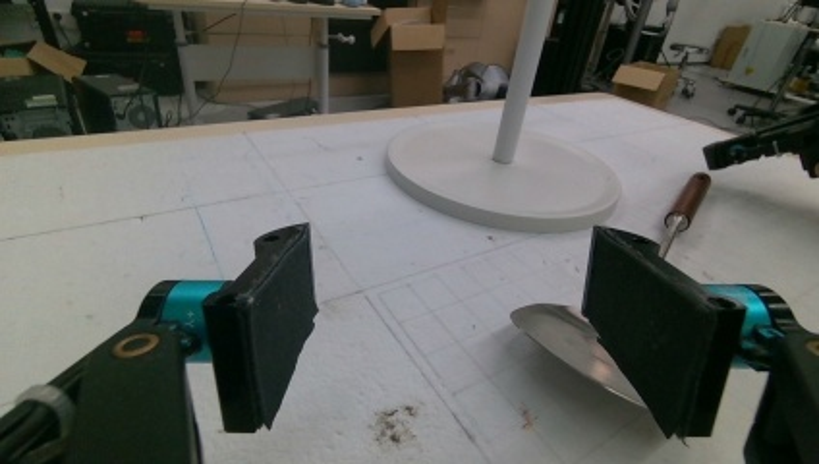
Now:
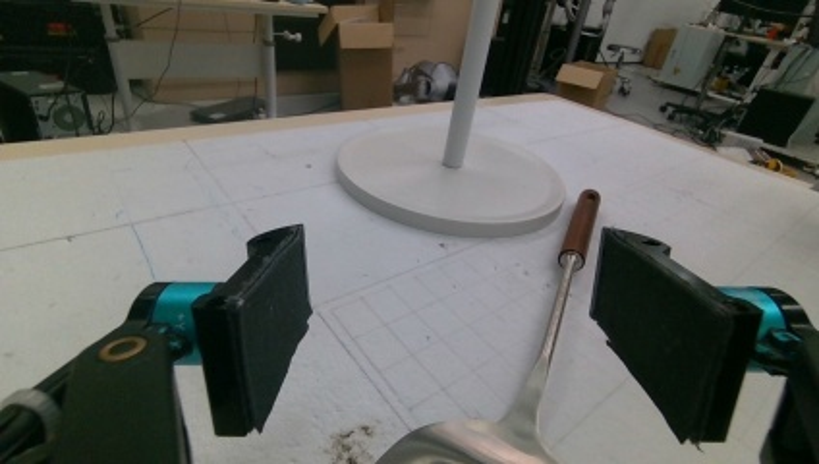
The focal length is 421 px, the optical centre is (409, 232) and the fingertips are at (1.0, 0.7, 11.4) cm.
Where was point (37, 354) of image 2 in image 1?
[113, 318]
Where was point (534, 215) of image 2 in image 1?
[586, 212]
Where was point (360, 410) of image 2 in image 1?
[404, 391]
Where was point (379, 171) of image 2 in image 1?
[428, 164]
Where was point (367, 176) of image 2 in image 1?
[417, 169]
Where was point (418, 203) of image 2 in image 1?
[466, 197]
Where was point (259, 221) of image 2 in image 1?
[312, 208]
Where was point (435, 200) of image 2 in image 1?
[484, 193]
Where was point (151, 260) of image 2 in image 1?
[212, 240]
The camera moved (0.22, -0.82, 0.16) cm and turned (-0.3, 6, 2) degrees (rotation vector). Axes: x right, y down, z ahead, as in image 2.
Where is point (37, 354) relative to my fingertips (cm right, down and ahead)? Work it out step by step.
In image 1: (113, 318)
Lens distortion: small
Corrected for the turn = (113, 318) rotated by (0.3, -6, -2) degrees = (46, 335)
Disparity in y = 335 - 354 = -19 px
Pixels from centre = 335 - 232 = 103 px
Depth = (focal length * move down - pixels from centre * move ahead) / disparity = (421 * (-0.82) - 103 * 0.16) / (-19) = (-345.22 - 16.48) / (-19) = -361.7 / (-19) = 19.0 cm
Right of the camera ~ -17.0 cm
Down from the camera ~ 5.6 cm
From the fingertips = (right, down, depth) - fingertips = (-17.0, 5.6, 19.0) - (1.0, 0.7, 11.4) = (-18.0, 4.9, 7.6) cm
If I closed now, would that point be between the fingertips? no
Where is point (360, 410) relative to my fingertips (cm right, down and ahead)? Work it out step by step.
In image 1: (404, 391)
Lens distortion: small
Corrected for the turn = (404, 391) rotated by (0.3, -6, -2) degrees = (365, 390)
Disparity in y = 390 - 410 = -20 px
Pixels from centre = 390 - 232 = 158 px
Depth = (focal length * move down - pixels from centre * move ahead) / disparity = (421 * (-0.82) - 158 * 0.16) / (-20) = (-345.22 - 25.28) / (-20) = -370.5 / (-20) = 18.5 cm
Right of the camera = (x - centre x) * depth / focal length = (360 - 409) * 18.5 / 421 = -2.2 cm
Down from the camera = (y - centre y) * depth / focal length = (410 - 232) * 18.5 / 421 = 7.8 cm
From the fingertips = (right, down, depth) - fingertips = (-2.2, 7.8, 18.5) - (1.0, 0.7, 11.4) = (-3.2, 7.1, 7.1) cm
If I closed now, would that point be between the fingertips? no
